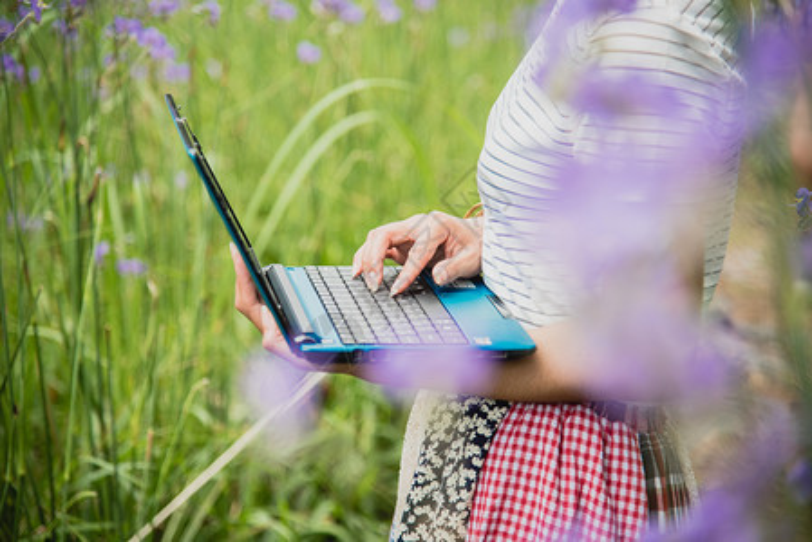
please estimate depth for the laptop @ x=360, y=311
In inches, please. A rough figure will do. -> 43 inches
